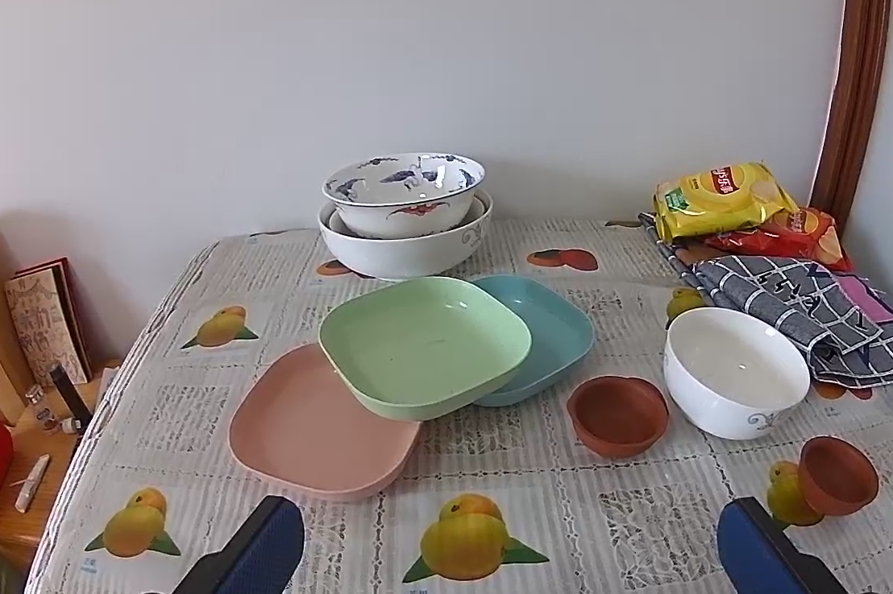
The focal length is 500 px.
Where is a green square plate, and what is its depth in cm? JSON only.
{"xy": [423, 347], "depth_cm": 39.2}
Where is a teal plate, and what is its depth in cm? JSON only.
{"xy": [562, 332], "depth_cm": 44.1}
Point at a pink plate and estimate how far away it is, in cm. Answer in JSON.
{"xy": [298, 431], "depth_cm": 34.5}
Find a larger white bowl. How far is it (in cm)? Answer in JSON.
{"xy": [732, 372], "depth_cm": 39.7}
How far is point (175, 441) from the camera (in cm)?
33.4
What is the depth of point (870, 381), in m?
0.414
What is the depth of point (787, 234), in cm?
56.3
